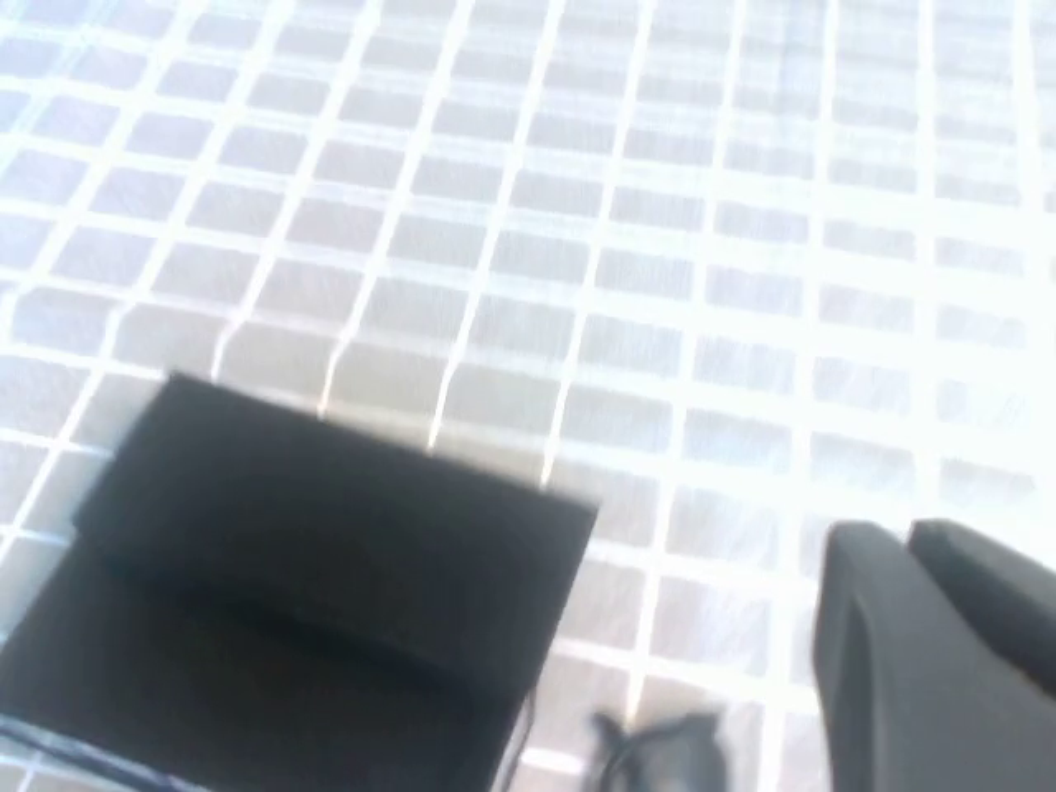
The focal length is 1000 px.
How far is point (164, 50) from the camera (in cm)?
54.8
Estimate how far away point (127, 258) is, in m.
0.467
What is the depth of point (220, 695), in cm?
31.8
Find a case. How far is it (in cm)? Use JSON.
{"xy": [315, 578], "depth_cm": 33.7}
